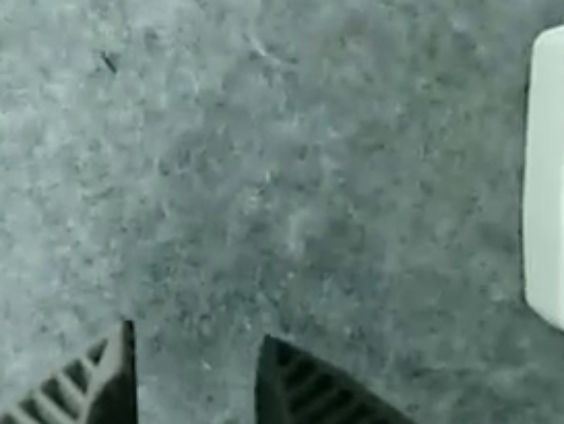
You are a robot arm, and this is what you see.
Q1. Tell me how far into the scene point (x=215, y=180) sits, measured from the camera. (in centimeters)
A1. roughly 14.7 centimeters

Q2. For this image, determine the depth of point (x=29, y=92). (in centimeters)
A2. roughly 14.4 centimeters

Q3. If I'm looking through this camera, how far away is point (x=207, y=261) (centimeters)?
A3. roughly 14.6 centimeters

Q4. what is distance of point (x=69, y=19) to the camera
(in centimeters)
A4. roughly 14.5 centimeters

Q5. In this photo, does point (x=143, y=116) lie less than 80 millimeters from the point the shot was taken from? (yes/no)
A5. no

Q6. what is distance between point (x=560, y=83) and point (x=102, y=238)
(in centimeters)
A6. roughly 7.2 centimeters

